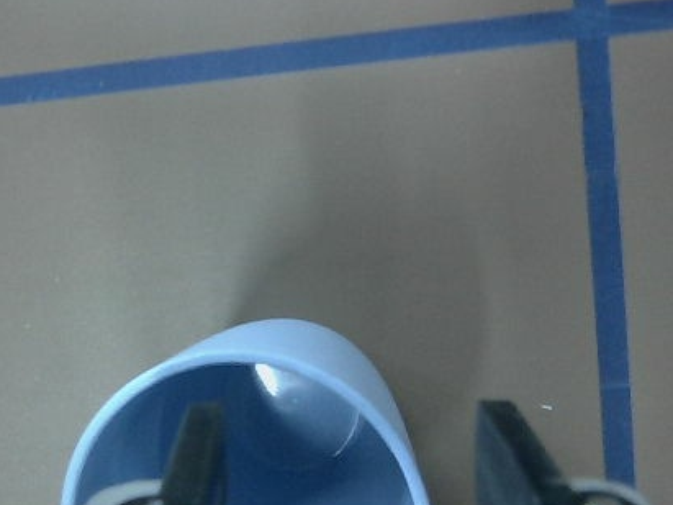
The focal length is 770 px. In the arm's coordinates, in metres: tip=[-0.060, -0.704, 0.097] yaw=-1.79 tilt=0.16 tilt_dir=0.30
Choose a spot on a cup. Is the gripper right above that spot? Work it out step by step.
Cup: pixel (298, 366)
Spot straight below the gripper: (361, 366)
Offset right in the picture ~ -0.013 m
Offset up in the picture ~ 0.014 m
Picture right, in the arm's axes = (cos(yaw), sin(yaw)) = (cos(-1.79), sin(-1.79)) = (-0.217, -0.976)
Picture up, in the arm's axes = (-sin(yaw), cos(yaw)) = (0.976, -0.217)
Move = offset right * picture right + offset up * picture up = -0.013 * (-0.217, -0.976) + 0.014 * (0.976, -0.217) = (0.016, 0.010) m
New position = tip + move = (-0.060, -0.704) + (0.016, 0.010) = (-0.044, -0.694) m
Distance to move = sqrt(0.016**2 + 0.010**2) = 0.019 m
Lined up (within 0.02 m)? 0.019 < 0.02, so yes
